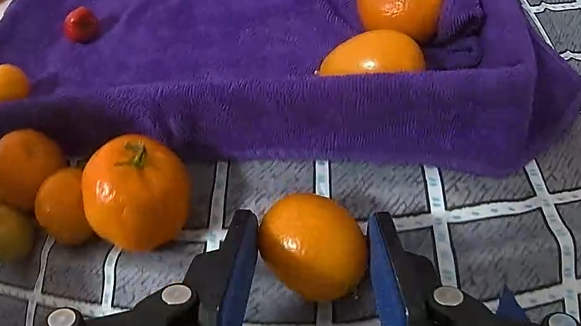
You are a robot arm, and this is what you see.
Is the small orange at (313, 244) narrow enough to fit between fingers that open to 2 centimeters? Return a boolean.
false
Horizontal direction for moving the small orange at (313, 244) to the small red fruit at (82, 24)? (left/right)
left
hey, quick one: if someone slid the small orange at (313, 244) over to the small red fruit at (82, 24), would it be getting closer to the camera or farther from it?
farther
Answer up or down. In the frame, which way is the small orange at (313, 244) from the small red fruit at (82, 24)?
down
